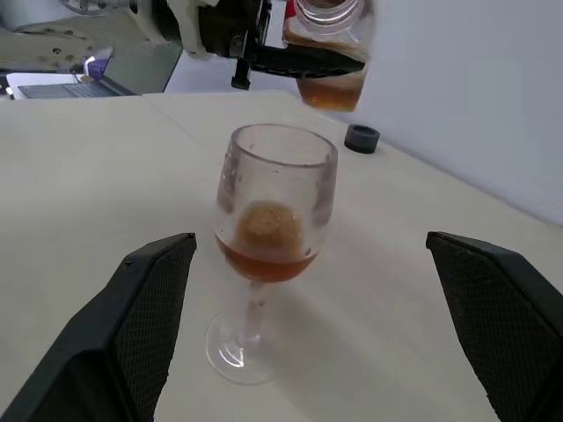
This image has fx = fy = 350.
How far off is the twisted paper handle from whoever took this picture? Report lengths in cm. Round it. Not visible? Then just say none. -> none
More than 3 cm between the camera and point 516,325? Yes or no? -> Yes.
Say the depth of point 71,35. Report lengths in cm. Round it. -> Depth: 24 cm.
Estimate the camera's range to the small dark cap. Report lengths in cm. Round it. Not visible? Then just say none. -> The small dark cap sits about 65 cm away.
